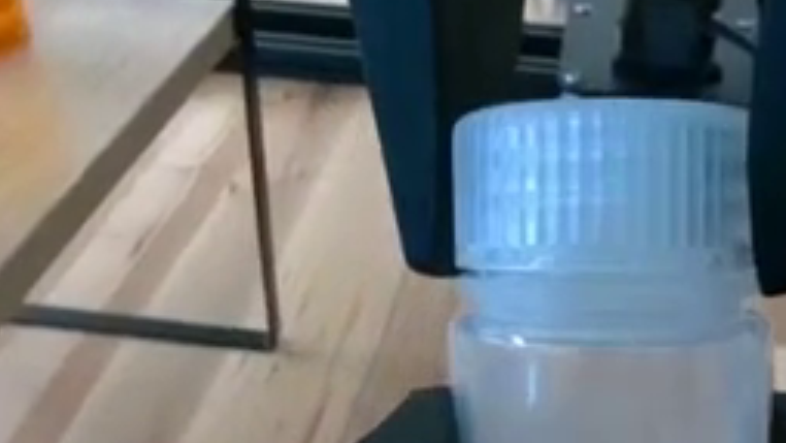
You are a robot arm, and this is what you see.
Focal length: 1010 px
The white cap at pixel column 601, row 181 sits 0.094 meters from the camera.
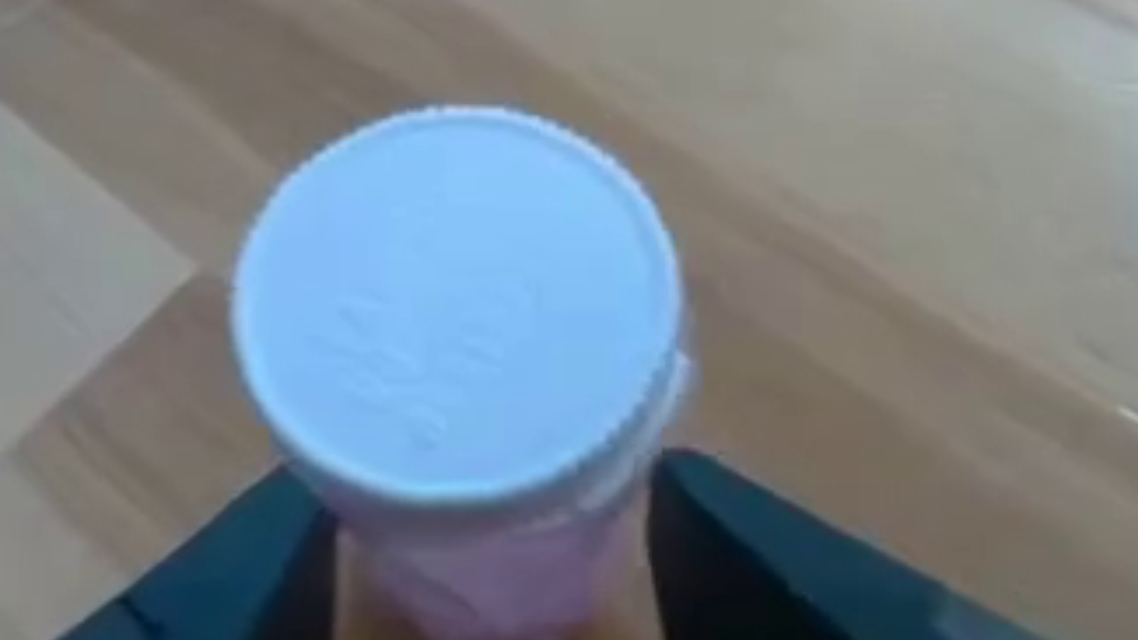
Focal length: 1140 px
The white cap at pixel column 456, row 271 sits 0.068 meters from the camera.
